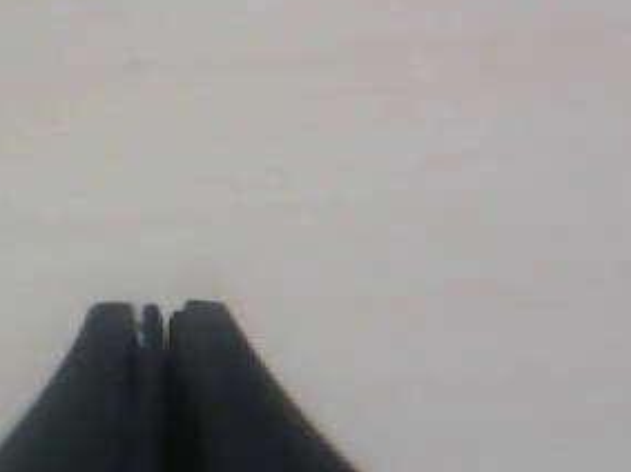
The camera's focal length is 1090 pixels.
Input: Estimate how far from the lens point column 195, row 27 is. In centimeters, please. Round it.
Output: 62 cm
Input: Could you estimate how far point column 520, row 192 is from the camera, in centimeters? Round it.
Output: 48 cm
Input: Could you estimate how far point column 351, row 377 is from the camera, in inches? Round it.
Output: 16 in
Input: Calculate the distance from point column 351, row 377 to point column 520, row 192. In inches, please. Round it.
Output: 5 in
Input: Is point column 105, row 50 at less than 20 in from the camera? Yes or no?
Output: no
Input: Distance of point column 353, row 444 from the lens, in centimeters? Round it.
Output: 37 cm
